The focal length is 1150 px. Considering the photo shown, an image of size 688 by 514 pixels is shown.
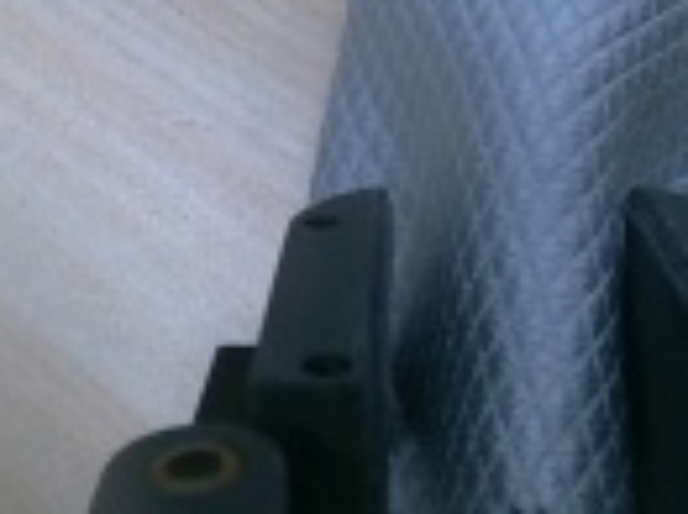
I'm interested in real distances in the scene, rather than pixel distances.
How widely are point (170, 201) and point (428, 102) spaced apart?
0.116ft

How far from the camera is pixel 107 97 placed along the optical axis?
5.17 inches

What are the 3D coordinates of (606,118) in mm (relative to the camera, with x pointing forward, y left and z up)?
(97, -23, 12)

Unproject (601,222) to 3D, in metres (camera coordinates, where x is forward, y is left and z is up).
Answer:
(0.095, -0.022, 0.003)

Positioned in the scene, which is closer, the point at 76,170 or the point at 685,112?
the point at 685,112

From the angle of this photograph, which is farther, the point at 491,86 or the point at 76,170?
the point at 76,170

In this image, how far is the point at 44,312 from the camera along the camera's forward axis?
0.395 feet

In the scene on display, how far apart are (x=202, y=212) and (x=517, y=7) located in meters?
0.04

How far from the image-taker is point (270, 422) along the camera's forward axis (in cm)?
7.3

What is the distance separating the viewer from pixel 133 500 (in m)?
0.07

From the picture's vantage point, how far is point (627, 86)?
0.10m

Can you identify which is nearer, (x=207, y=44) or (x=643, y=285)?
(x=643, y=285)

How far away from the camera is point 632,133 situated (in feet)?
0.32

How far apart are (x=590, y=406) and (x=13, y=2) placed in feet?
0.28

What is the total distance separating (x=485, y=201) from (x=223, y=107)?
4.5 centimetres

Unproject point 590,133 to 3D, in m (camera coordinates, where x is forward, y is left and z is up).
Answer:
(0.096, -0.021, 0.011)

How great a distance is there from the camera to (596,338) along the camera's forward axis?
0.09 m

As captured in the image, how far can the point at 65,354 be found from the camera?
118 mm

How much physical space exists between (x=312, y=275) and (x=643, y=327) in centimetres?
2.6

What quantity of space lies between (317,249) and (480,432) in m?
0.02

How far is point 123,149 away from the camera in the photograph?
0.13 meters
